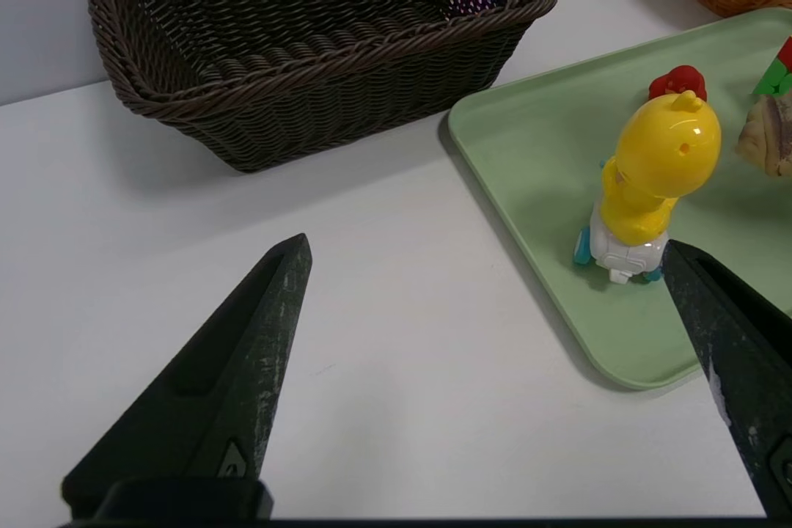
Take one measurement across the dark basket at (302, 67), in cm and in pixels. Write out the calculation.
Physical size ≈ 26.2 cm
Edges: (113, 86), (488, 86)
Size in the image = 488 - 113 = 375 px
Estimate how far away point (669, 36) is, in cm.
43.4
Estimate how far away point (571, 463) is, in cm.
25.8
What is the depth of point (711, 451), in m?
0.262
